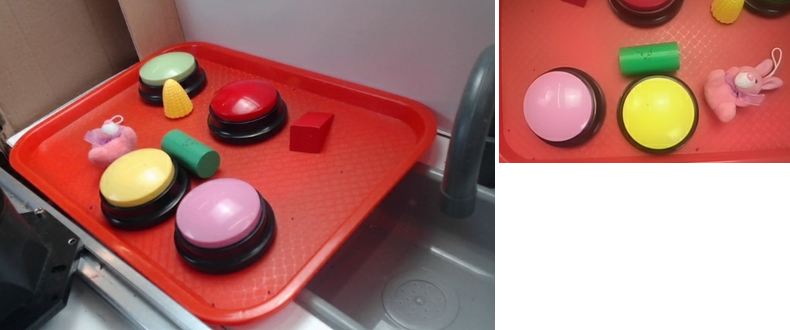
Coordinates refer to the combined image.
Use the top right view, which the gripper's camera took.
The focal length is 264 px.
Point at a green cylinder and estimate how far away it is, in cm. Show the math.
Location: (648, 58)
Opposite edges: (619, 62), (679, 56)
Apparent size = sqrt((679 - 619)**2 + (62 - 56)**2) = 60 px
Real size ~ 6.4 cm
Depth = focal length * real size / apparent size = 264 * 6.4 / 60 = 28.2 cm
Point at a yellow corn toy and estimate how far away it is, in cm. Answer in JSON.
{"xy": [729, 5], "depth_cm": 27.4}
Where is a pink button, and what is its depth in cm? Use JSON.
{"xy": [562, 105], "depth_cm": 26.7}
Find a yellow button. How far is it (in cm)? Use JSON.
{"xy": [658, 112], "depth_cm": 26.6}
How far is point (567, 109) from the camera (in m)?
0.268
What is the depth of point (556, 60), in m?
0.301
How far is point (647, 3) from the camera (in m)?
0.273
